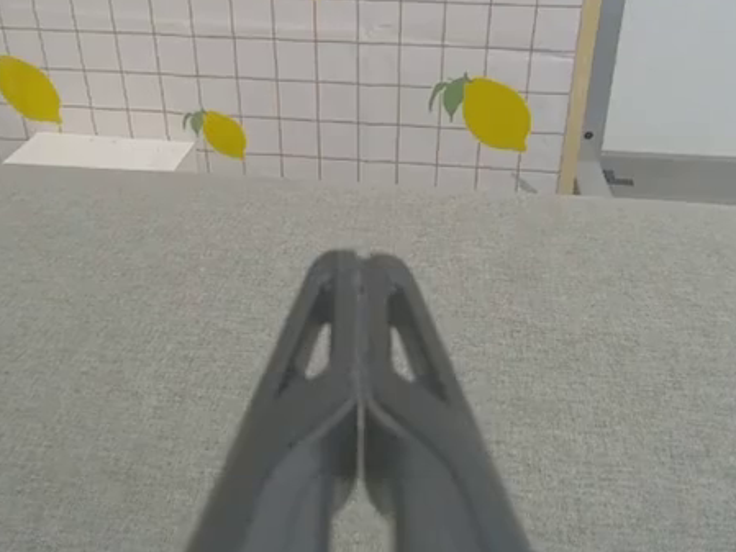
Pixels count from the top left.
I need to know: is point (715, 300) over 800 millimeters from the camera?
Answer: No.
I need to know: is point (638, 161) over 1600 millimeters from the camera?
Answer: No.
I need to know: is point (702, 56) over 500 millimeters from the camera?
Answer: Yes.
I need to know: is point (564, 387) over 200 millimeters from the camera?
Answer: Yes.
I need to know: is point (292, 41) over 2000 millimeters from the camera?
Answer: No.
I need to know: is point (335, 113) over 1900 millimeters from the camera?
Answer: No.
